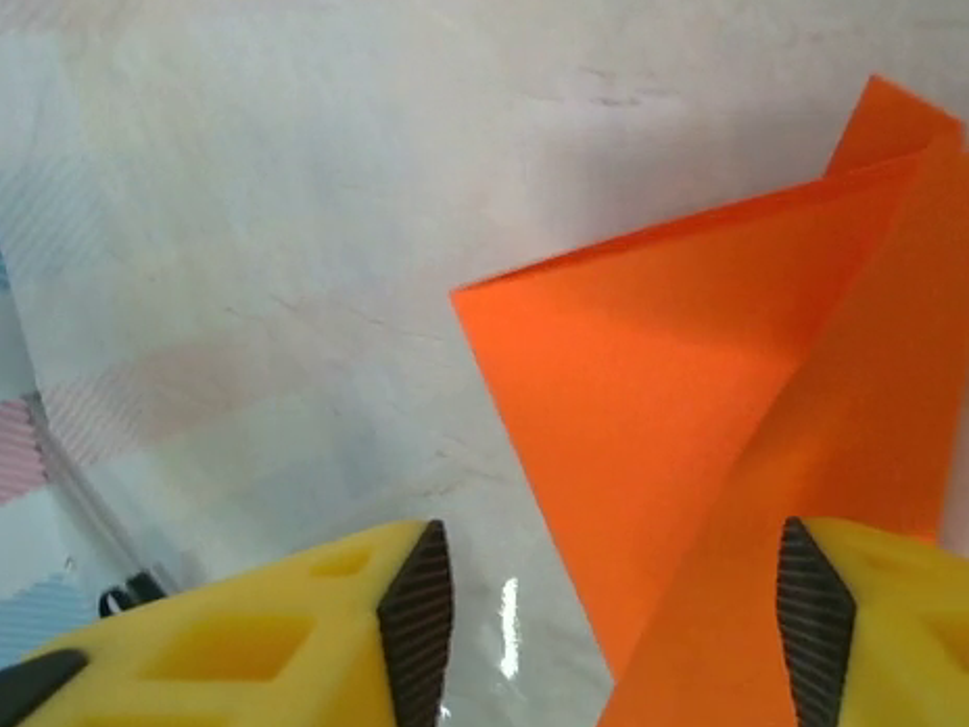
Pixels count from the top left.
claw tip to the paper @ (736, 374) distance:
37 mm
